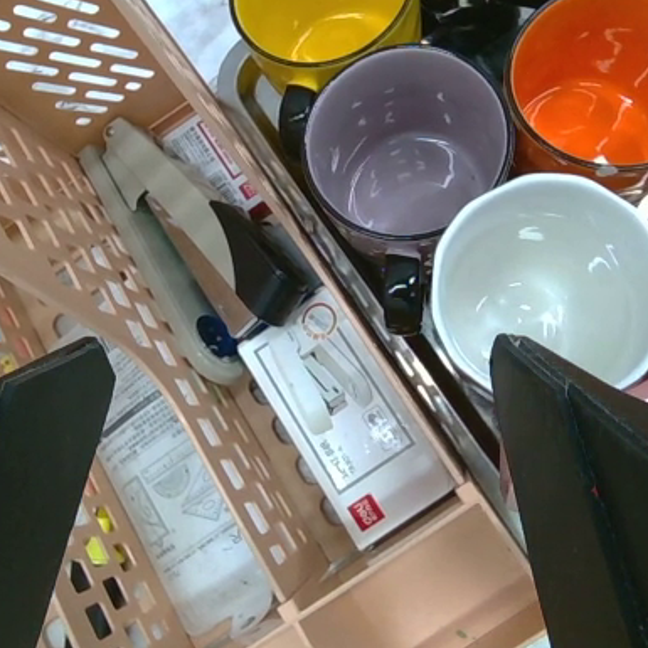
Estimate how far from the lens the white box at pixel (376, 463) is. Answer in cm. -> Approximately 29 centimetres.
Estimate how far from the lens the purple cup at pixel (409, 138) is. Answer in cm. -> Approximately 35 centimetres.
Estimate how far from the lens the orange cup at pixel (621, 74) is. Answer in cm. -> Approximately 32 centimetres.
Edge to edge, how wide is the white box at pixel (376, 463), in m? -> Approximately 0.05 metres.
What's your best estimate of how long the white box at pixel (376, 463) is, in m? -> Approximately 0.10 metres.
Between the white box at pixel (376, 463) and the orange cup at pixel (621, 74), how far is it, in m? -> Approximately 0.22 metres.
